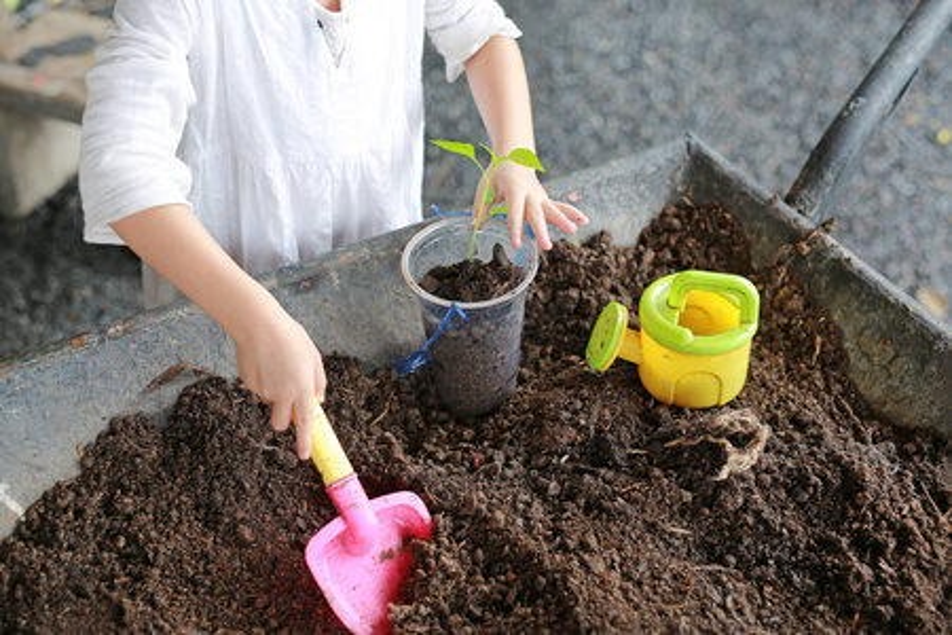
Which object is longer along its longest side, the plastic cup with soil at (479, 303) or the planter rim?
[1] the plastic cup with soil [2] the planter rim

1

how long is the green watering can lid
[1] 4.8 cm [2] 8.2 cm

2

I'd like to know the distance between the green watering can lid at (675, 301) and the planter rim at (468, 305).
[1] 28.9 cm [2] 53.2 cm [3] 15.7 cm

3

The yellow watering can: how wide?
[1] 6.4 cm [2] 11.9 cm

2

Compute the norm of the vector from the yellow watering can at (684, 337) to the plastic cup with soil at (479, 303).
[1] 14.3 cm [2] 21.6 cm

1

